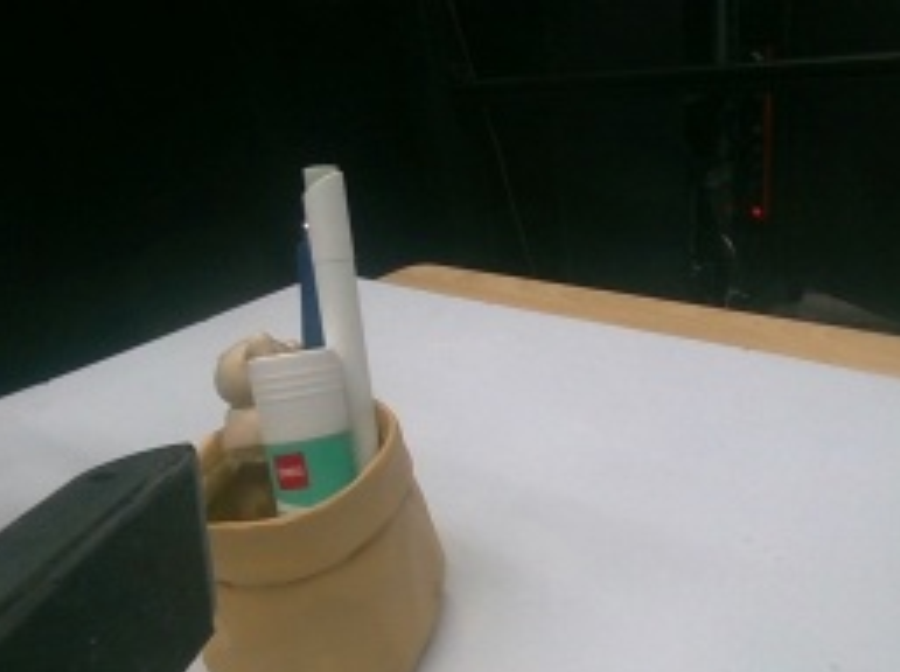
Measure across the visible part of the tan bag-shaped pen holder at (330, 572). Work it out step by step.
Actual size: about 7.9 cm
Opposite edges: (212, 668), (428, 519)
Size in the image = sqrt((428 - 212)^2 + (668 - 519)^2) = 262 px
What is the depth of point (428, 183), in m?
1.51
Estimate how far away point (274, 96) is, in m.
1.22
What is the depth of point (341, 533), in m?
0.21
